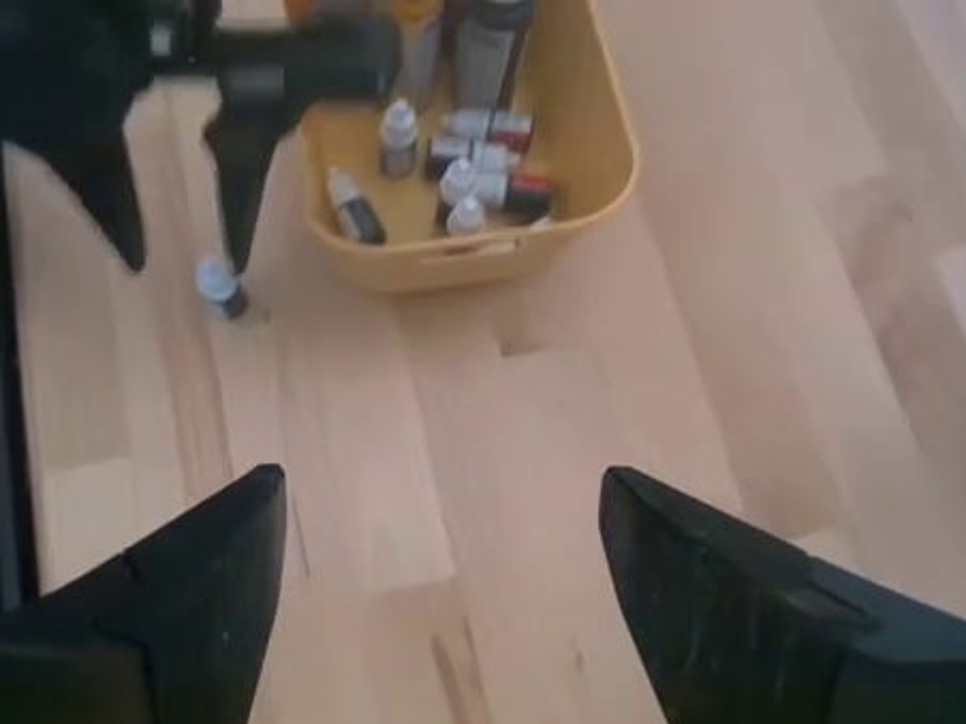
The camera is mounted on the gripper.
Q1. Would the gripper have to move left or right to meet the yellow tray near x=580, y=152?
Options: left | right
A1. right

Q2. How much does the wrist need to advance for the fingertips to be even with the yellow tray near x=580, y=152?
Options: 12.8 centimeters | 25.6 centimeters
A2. 25.6 centimeters

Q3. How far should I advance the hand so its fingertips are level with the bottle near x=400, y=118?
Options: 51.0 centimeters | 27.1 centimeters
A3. 27.1 centimeters

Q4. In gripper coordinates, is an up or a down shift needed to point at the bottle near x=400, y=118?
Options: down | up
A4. up

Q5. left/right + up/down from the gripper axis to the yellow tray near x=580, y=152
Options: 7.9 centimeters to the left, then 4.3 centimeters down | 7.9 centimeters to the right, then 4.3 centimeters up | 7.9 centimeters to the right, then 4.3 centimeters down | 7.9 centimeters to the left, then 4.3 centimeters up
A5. 7.9 centimeters to the right, then 4.3 centimeters up

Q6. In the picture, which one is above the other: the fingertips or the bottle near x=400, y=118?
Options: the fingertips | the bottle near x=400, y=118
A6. the bottle near x=400, y=118

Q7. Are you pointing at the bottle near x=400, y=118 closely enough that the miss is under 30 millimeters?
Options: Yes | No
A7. No

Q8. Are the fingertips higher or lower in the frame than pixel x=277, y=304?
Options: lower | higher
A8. lower

